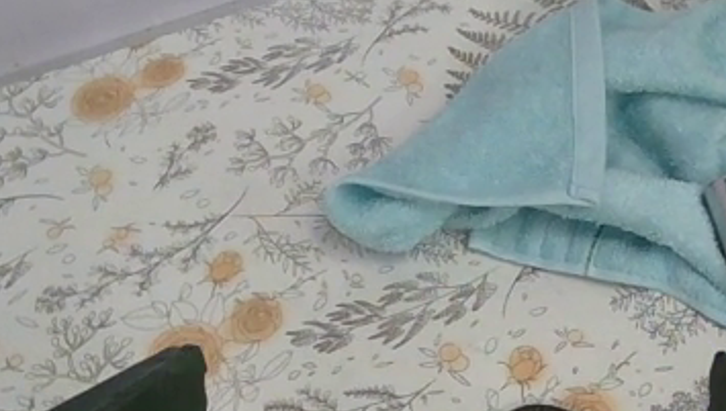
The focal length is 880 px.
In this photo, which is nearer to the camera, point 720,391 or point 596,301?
point 720,391

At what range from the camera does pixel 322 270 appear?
0.480m

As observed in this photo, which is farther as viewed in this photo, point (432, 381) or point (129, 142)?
point (129, 142)

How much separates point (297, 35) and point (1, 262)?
228mm

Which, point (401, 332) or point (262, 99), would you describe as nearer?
point (401, 332)

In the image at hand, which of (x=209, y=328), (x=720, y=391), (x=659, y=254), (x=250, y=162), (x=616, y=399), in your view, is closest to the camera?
(x=720, y=391)

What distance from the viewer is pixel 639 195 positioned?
433 millimetres

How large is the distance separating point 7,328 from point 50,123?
0.476 feet

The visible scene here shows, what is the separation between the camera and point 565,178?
0.436 metres

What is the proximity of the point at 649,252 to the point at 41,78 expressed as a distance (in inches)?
15.90

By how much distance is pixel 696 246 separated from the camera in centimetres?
42.4

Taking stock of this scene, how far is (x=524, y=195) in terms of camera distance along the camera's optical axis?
1.429 feet

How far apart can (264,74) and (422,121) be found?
0.365ft

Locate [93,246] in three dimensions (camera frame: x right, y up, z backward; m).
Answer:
(-0.149, -0.024, -0.514)

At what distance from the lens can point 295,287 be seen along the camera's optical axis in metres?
0.477

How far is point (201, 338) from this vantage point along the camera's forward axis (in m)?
0.467

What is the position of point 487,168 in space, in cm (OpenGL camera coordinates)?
(6.6, 1.9, -45.3)

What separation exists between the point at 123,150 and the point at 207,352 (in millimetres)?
157

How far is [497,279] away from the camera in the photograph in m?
0.461

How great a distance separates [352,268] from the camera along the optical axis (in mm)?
478

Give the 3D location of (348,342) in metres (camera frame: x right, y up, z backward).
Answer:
(-0.006, -0.071, -0.452)

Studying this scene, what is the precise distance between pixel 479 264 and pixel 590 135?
0.089 m

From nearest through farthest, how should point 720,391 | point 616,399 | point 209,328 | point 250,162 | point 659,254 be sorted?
point 720,391
point 616,399
point 659,254
point 209,328
point 250,162
